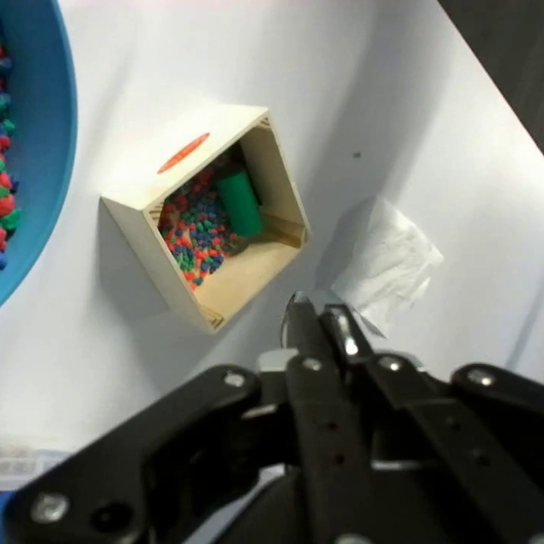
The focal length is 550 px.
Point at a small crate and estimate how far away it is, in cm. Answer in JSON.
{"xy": [228, 125], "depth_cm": 42.2}
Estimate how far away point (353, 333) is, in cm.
14.7
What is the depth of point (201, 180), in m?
0.468
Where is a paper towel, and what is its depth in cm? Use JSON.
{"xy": [396, 259], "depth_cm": 68.4}
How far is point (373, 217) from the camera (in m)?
0.635
